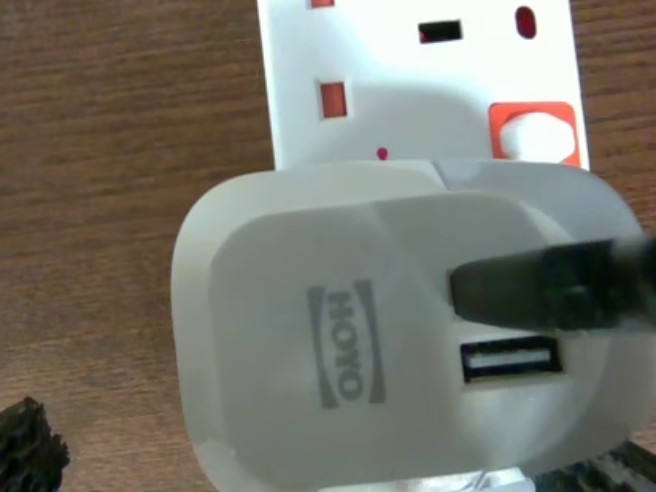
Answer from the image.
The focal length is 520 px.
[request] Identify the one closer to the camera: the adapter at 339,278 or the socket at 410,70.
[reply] the adapter
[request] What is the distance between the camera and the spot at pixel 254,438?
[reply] around 7.1 cm
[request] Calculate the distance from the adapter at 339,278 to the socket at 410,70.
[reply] around 5.8 cm
